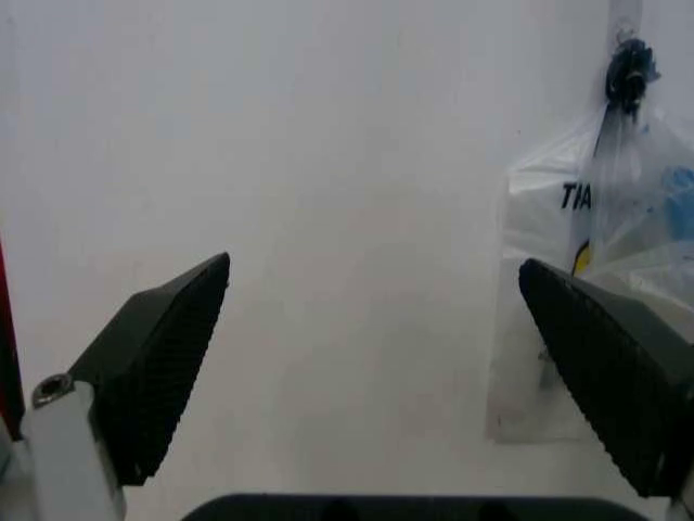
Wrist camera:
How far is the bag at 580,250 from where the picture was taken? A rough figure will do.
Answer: Close to 47 cm.
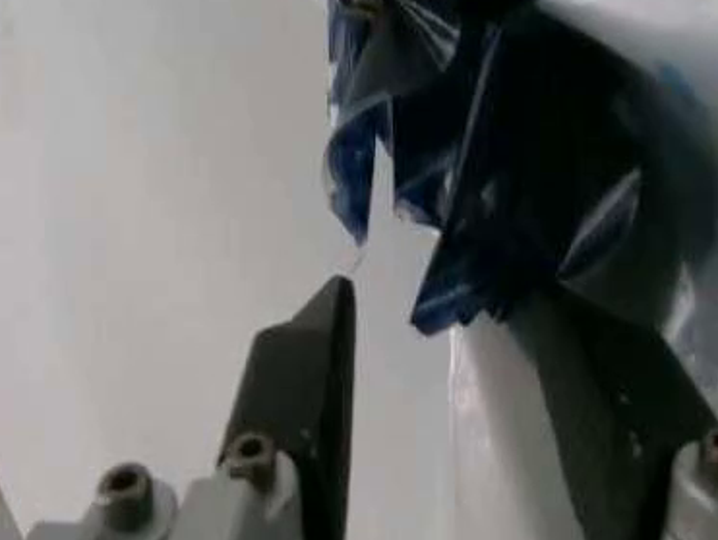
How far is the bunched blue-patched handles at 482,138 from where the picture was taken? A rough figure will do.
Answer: Close to 12 cm.
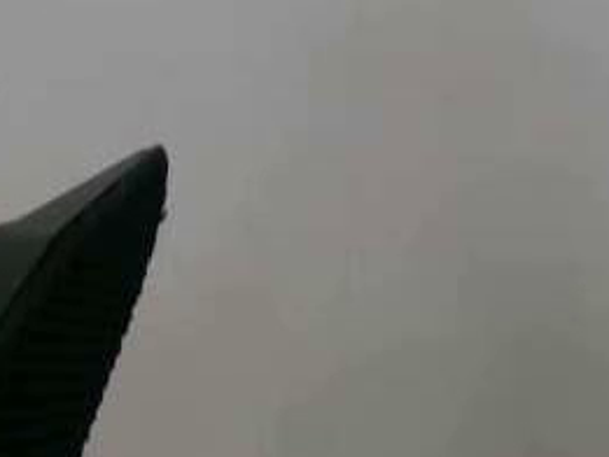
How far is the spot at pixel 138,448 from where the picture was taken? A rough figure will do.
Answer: Close to 51 cm.
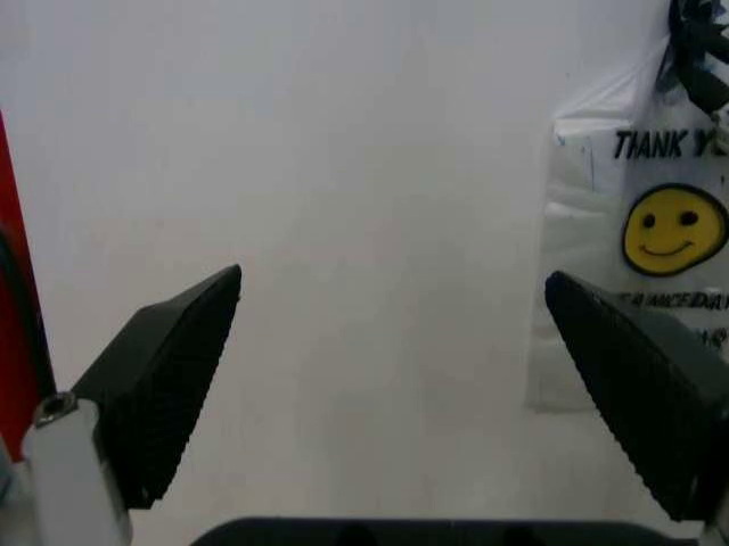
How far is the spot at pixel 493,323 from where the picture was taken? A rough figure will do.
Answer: Close to 49 cm.
